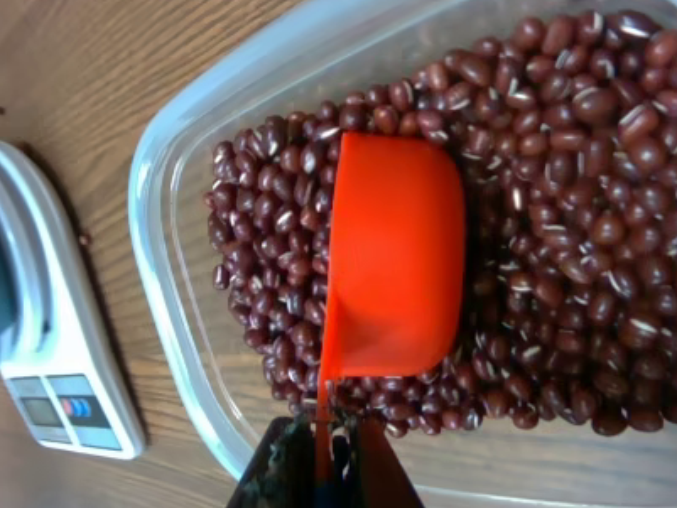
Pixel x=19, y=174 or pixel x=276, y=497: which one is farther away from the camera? pixel x=19, y=174
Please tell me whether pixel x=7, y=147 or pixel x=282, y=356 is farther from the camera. pixel x=7, y=147
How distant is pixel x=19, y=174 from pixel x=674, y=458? 13.7 inches
